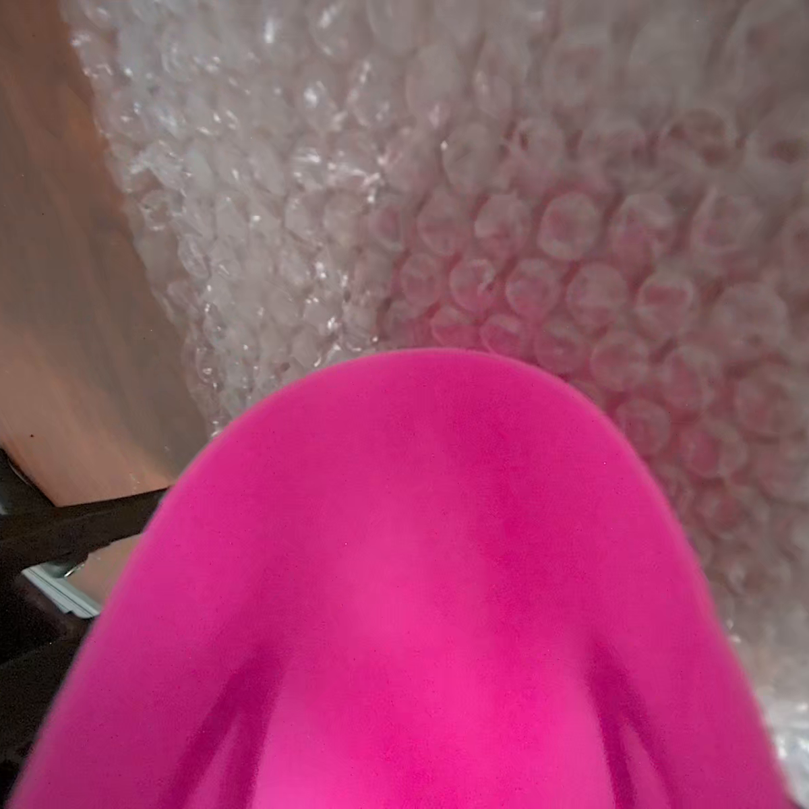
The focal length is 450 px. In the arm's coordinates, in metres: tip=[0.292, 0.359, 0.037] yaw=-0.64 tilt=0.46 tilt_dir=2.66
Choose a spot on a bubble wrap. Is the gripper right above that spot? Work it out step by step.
Bubble wrap: at (763, 212)
Where the gripper would land: (479, 571)
Error right in the picture ≈ 0.034 m
Error up in the picture ≈ 0.081 m
Picture right, in the arm's axes = (cos(yaw), sin(yaw)) = (cos(-0.64), sin(-0.64)) = (0.802, -0.597)
Picture up, in the arm's axes = (-sin(yaw), cos(yaw)) = (0.597, 0.802)
Move = error right * picture right + error up * picture up = 0.034 * (0.802, -0.597) + 0.081 * (0.597, 0.802) = (0.076, 0.045) m
Goal = tip + move = (0.292, 0.359) + (0.076, 0.045) = (0.368, 0.404) m
Distance to move = sqrt(0.076^2 + 0.045^2) = 0.088 m
Lined up (within 0.02 m)? 0.088 >= 0.02, so no
